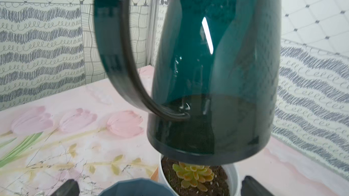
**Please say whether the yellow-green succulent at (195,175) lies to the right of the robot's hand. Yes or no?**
yes

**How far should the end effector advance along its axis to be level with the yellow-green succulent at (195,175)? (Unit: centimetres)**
12.0 centimetres

